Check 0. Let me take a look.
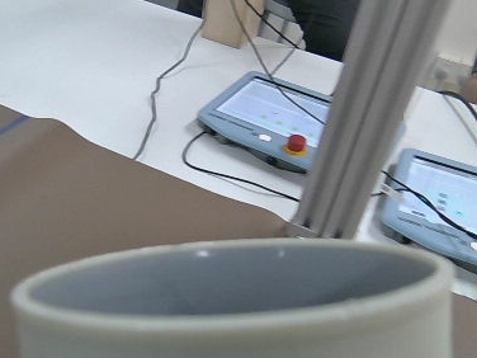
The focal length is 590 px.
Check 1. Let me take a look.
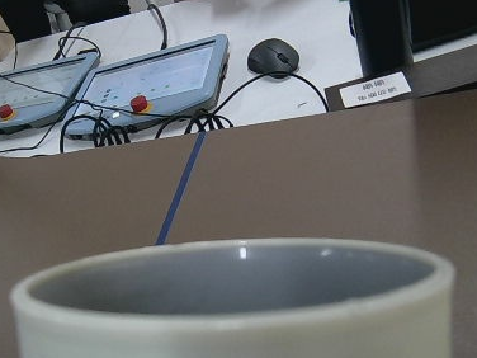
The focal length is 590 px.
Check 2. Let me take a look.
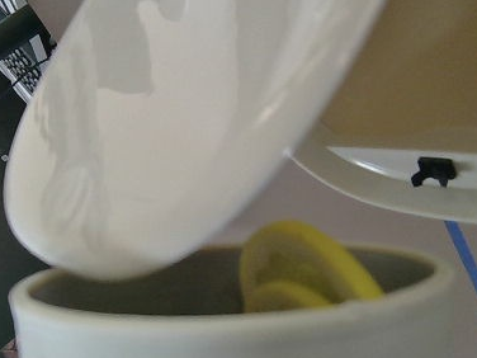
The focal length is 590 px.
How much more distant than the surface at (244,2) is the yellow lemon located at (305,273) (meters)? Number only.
0.021

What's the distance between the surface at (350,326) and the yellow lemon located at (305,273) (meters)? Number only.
0.065

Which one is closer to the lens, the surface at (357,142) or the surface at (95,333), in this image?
surface at (95,333)

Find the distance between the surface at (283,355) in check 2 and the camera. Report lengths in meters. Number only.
0.089

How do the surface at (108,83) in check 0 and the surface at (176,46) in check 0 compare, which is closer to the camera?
surface at (108,83) in check 0

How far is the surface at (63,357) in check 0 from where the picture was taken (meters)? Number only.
0.096

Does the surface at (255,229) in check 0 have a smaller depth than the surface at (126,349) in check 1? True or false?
false

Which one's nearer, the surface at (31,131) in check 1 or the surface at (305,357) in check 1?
surface at (305,357) in check 1

